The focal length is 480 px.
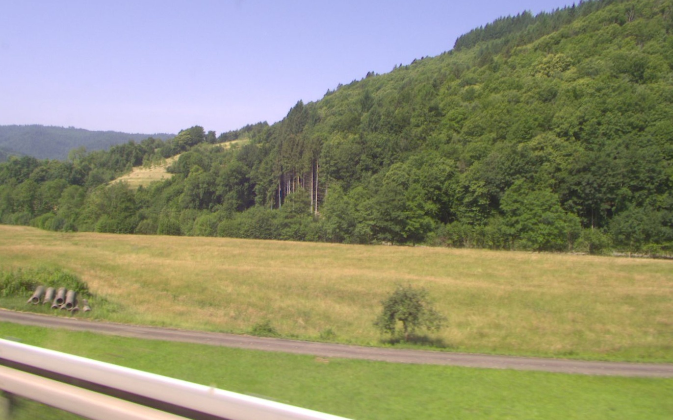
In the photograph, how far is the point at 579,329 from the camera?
1739 inches

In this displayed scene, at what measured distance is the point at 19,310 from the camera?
3650 centimetres

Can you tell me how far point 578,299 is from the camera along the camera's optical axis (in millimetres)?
53959

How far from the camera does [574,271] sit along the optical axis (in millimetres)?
78759

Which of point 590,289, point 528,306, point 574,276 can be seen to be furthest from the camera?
point 574,276

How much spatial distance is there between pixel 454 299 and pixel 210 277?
30.5 metres

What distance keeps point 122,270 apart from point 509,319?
5193 centimetres

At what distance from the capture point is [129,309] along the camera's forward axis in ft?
141

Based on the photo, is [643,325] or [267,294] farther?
[267,294]

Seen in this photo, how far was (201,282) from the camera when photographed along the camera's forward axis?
196ft

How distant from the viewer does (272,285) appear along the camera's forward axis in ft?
188

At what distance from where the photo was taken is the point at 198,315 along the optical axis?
4498 centimetres

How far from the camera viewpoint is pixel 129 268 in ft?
227

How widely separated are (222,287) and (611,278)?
54.2 meters

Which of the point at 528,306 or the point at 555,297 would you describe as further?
the point at 555,297

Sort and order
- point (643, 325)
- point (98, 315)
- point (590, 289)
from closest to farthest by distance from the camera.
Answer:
point (98, 315)
point (643, 325)
point (590, 289)

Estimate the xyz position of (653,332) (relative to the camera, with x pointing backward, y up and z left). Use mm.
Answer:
(-43122, -9809, -26056)

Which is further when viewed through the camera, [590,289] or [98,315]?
[590,289]

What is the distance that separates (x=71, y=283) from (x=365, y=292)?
98.6ft

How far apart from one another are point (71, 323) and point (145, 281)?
26.8 metres

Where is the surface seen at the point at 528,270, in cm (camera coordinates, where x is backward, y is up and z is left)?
(-7813, -906, -2926)

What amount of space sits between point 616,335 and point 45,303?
47.6 m

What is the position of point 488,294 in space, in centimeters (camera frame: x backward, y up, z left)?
(-5419, -888, -1623)
